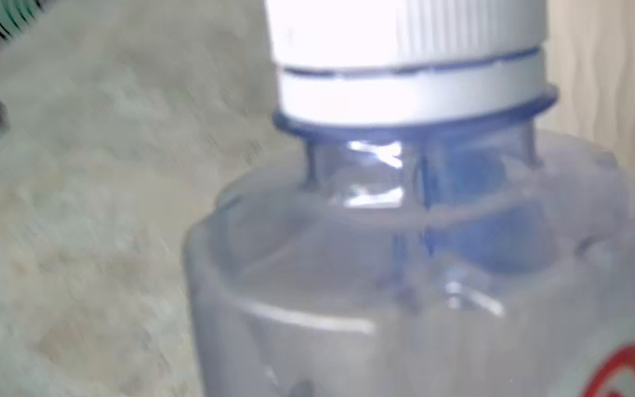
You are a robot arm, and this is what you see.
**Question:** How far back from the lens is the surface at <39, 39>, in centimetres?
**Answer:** ~64.1 centimetres

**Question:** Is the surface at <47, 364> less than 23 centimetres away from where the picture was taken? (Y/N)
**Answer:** N

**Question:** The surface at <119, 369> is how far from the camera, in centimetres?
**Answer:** ~44.9 centimetres

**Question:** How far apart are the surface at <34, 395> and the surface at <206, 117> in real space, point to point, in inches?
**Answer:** ~8.5 inches

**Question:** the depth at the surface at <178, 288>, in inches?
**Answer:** ~17.9 inches

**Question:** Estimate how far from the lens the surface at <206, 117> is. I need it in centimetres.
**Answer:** ~50.8 centimetres

